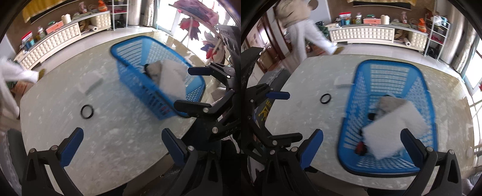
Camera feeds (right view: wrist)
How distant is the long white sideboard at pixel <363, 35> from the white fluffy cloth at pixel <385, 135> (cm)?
About 170.5 centimetres.
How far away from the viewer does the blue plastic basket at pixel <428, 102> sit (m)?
About 0.186 metres.
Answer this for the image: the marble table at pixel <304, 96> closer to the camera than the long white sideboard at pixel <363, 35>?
Yes.
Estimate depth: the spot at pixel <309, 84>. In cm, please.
About 44.5 centimetres.
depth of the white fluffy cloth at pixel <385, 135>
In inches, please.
About 7.4 inches.
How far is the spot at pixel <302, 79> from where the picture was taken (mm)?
About 475 millimetres.
